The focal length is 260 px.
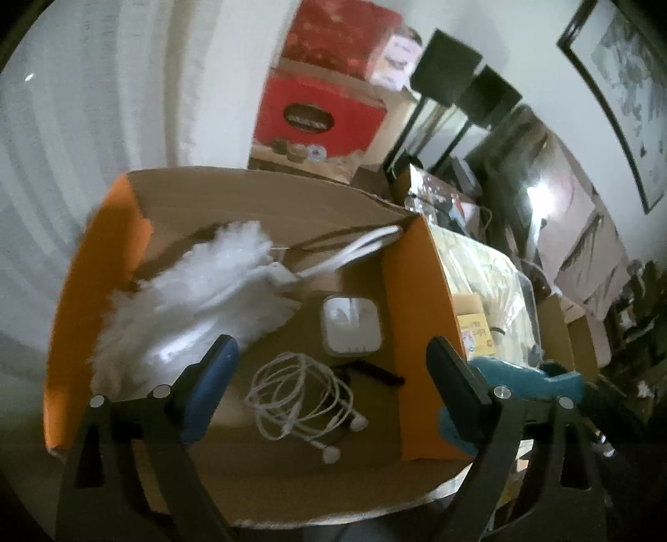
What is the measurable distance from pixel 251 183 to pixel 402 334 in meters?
0.207

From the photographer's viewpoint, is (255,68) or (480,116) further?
(480,116)

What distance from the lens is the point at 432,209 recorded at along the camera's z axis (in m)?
0.706

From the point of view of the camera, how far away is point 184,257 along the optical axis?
0.587 feet

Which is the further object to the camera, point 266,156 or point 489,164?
point 489,164

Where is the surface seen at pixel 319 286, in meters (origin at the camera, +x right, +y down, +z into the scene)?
(-0.012, 0.019, 0.273)

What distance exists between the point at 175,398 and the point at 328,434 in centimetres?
17.2

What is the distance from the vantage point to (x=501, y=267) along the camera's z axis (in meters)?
0.437

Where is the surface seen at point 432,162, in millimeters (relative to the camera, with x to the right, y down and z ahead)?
(478, -499, 1067)

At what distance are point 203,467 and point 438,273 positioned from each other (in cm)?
26.5

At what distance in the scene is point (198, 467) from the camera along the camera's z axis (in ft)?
0.467

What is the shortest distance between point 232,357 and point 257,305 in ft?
0.367

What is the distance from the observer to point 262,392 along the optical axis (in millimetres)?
197

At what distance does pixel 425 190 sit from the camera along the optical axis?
73.4cm

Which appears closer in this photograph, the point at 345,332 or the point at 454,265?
the point at 345,332

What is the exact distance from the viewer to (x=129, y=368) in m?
0.135

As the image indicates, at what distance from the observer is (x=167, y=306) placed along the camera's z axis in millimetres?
155

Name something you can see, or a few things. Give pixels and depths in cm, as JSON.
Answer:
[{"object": "teal cup", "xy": [525, 377], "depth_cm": 9.9}, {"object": "open cardboard box", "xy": [267, 200], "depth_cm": 23.2}, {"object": "white feather duster", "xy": [195, 292], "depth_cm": 16.9}, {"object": "white earphone case", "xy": [351, 330], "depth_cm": 24.5}]
